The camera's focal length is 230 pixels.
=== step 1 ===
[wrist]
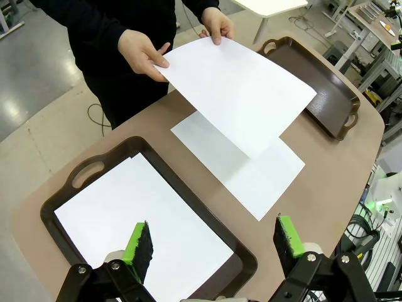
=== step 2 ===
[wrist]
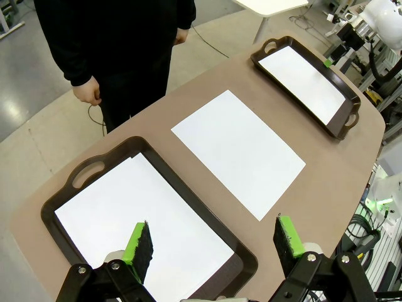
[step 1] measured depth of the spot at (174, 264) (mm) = 421
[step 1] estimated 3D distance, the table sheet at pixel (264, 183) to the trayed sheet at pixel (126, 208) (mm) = 319
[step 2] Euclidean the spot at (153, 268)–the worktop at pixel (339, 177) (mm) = 551
